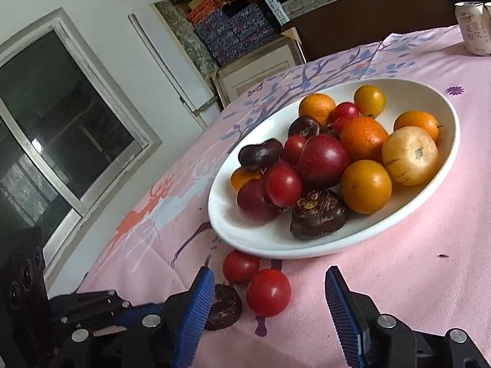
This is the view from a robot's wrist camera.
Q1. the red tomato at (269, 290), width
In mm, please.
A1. roughly 29 millimetres

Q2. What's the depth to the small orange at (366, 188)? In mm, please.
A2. roughly 157 millimetres

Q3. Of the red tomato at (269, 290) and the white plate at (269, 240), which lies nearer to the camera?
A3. the red tomato

